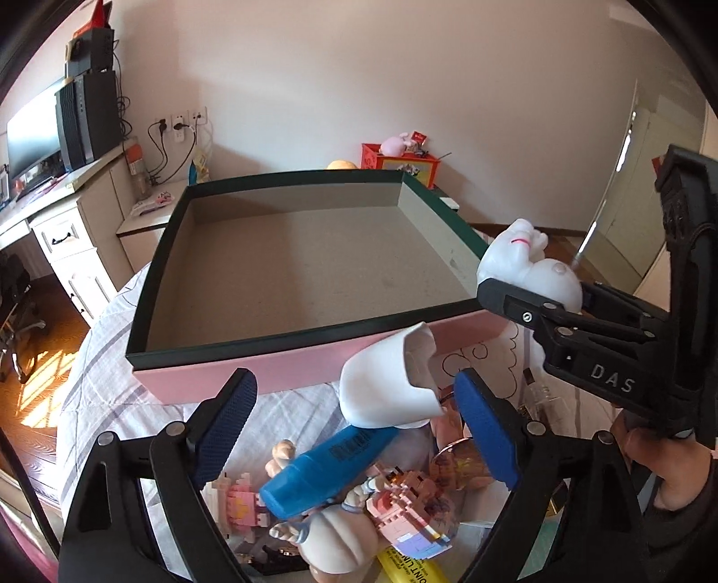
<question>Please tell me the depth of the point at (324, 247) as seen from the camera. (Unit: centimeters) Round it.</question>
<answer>28 centimeters</answer>
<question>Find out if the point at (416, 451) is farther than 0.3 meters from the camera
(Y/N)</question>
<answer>N</answer>
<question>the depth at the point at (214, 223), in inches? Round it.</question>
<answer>12 inches</answer>
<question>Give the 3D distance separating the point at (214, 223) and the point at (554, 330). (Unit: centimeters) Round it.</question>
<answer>34 centimeters</answer>
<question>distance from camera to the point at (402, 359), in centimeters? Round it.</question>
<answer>13 centimeters</answer>
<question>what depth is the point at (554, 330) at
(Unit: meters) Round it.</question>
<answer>0.09 meters</answer>
